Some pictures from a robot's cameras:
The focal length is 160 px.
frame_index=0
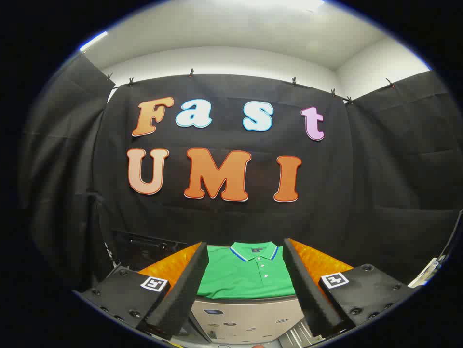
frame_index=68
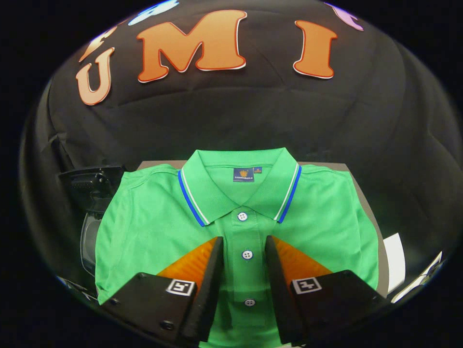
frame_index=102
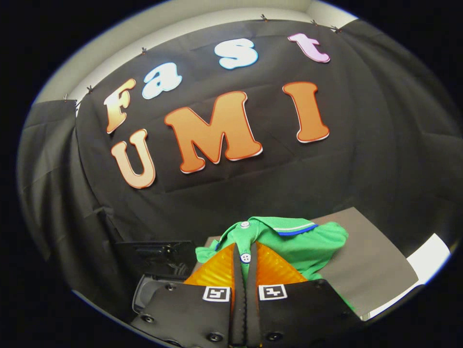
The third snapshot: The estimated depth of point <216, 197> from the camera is 0.708 meters.
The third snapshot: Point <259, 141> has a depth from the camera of 0.615 meters.
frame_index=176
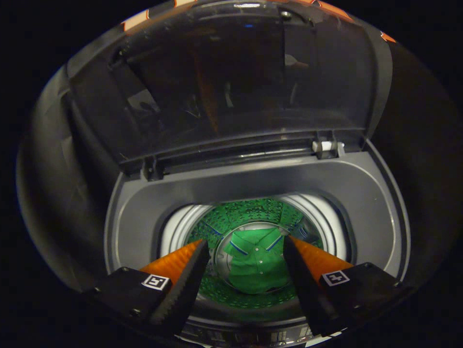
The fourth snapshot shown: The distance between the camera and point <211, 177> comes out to 0.189 meters.
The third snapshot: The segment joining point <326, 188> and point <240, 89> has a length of 0.641 meters.
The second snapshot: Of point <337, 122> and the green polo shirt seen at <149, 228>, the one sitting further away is point <337, 122>.
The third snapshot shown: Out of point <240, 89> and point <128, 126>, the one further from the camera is point <128, 126>.
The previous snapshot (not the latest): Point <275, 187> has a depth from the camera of 0.666 meters.
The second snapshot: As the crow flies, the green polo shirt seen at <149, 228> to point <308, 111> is 0.647 meters.
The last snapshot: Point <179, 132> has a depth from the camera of 0.222 meters.
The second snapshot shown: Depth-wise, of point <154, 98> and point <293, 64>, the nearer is point <293, 64>.
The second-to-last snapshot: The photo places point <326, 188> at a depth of 0.640 meters.
